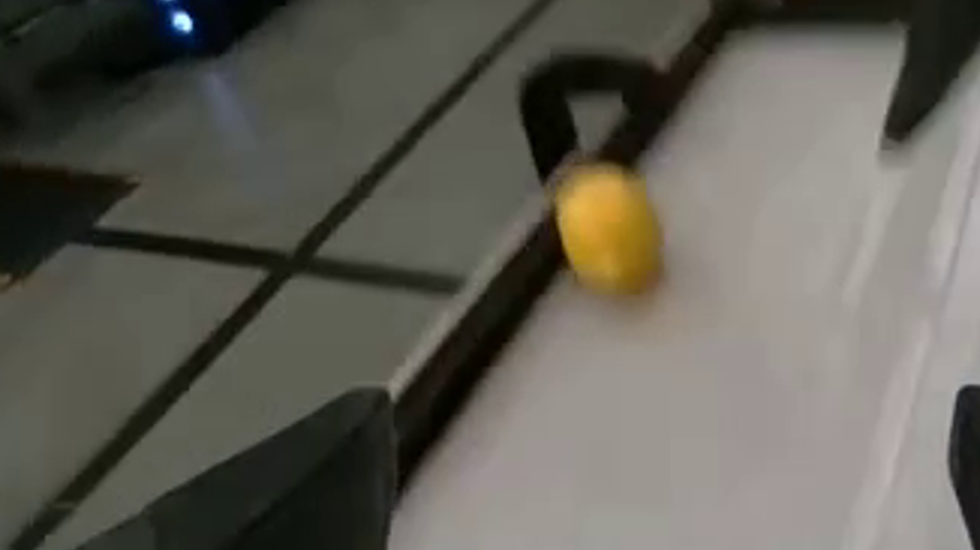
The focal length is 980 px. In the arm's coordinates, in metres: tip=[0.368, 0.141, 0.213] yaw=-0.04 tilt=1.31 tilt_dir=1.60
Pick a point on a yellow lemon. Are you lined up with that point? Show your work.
Yellow lemon: pixel (605, 211)
Going straight down, the gripper lands: below the picture
Gap right in the picture ≈ -0.042 m
Gap up in the picture ≈ 0.318 m
Picture right, in the arm's axes = (cos(yaw), sin(yaw)) = (cos(-0.04), sin(-0.04)) = (0.999, -0.040)
Picture up, in the arm's axes = (-sin(yaw), cos(yaw)) = (0.040, 0.999)
Move = gap right * picture right + gap up * picture up = -0.042 * (0.999, -0.040) + 0.318 * (0.040, 0.999) = (-0.029, 0.319) m
Target = tip + move = (0.368, 0.141) + (-0.029, 0.319) = (0.339, 0.460) m
Distance to move = sqrt((-0.029)^2 + 0.319^2) = 0.320 m
Lined up (within 0.02 m)? 0.320 >= 0.02, so no
